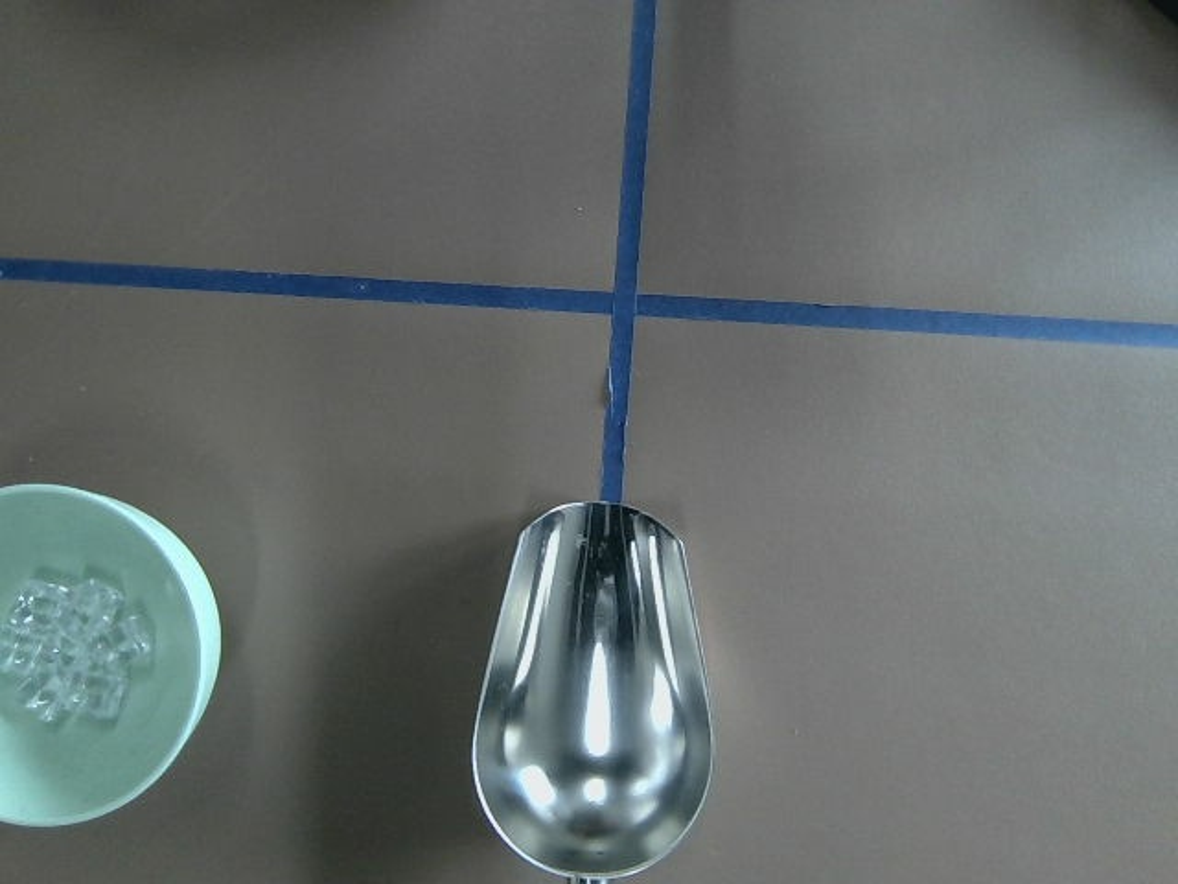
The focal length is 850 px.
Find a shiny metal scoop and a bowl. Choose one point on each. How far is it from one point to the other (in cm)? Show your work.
Shiny metal scoop: pixel (595, 719), depth ≈ 35.5 cm
Bowl: pixel (70, 768), depth ≈ 37.5 cm
Offset in the image plane ≈ 23.4 cm
Depth offset = 37.5 - 35.5 = 2.0 cm
Distance = √(offset in the image plane² + depth offset²) = √(23.4² + 2.0²) = 23.5 cm
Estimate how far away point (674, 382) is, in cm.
38.3
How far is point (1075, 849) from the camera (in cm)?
37.7
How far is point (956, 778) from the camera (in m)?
0.379
